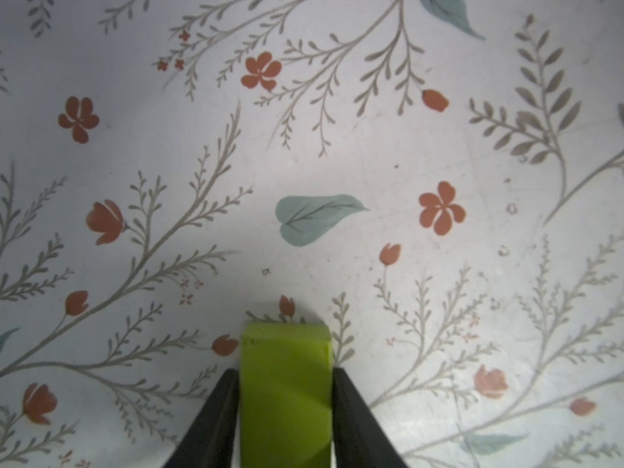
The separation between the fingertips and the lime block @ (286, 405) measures 0.011 m.
